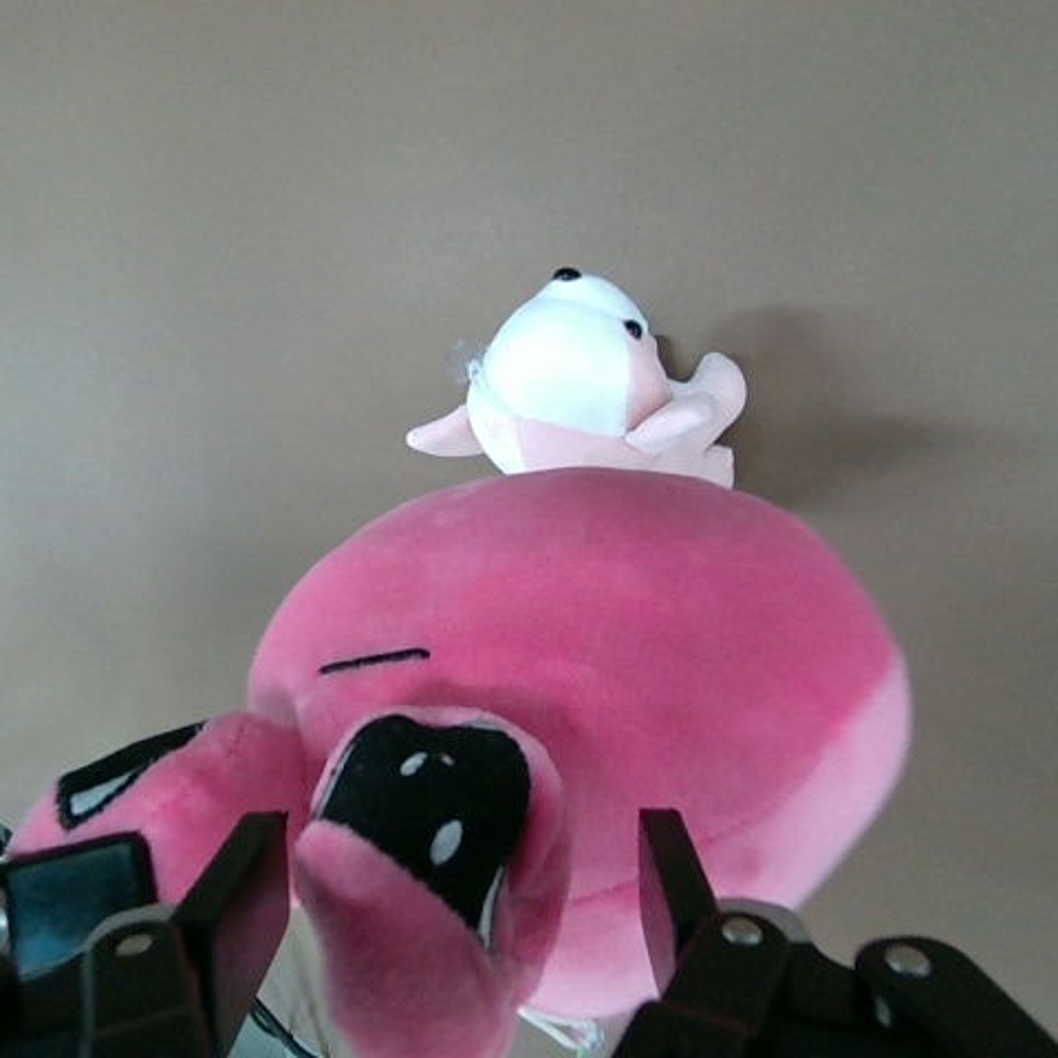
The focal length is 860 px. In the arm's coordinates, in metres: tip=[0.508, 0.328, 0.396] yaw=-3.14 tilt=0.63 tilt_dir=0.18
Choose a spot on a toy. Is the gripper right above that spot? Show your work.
Toy: at (567, 391)
Going straight down, the gripper lands at: (460, 842)
Offset right in the image ≈ -0.124 m, after correcting for the viewing angle (in raw pixels, the point is right of the landing spot)
Offset up in the image ≈ 0.071 m
Image right, in the arm's axes = (cos(yaw), sin(yaw)) = (cos(-3.14), sin(-3.14)) = (-1.000, -0.002)
Image up, in the arm's axes = (-sin(yaw), cos(yaw)) = (0.002, -1.000)
Move = offset right × image right + offset up × image up = -0.124 × (-1.000, -0.002) + 0.071 × (0.002, -1.000) = (0.124, -0.071) m
Target = tip + move = (0.508, 0.328) + (0.124, -0.071) = (0.632, 0.257) m
Distance to move = √(0.124² + (-0.071)²) = 0.143 m
Lined up (within 0.02 m)? 0.143 ≥ 0.02, so no
